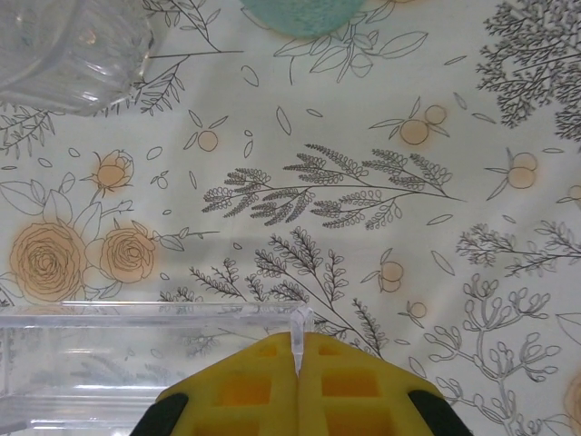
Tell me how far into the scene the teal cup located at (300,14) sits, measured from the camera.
5.8 inches.
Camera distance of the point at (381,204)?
6.0 inches.
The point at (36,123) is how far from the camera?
6.5 inches.
